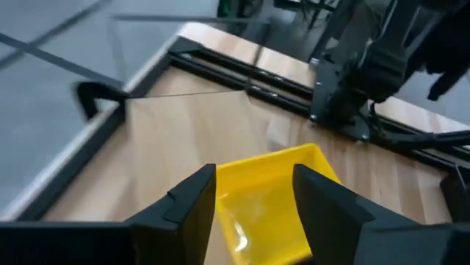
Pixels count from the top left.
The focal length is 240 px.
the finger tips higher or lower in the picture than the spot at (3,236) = higher
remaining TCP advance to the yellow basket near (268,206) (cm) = 16
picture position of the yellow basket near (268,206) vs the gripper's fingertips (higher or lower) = lower
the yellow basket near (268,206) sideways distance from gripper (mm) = right: 31
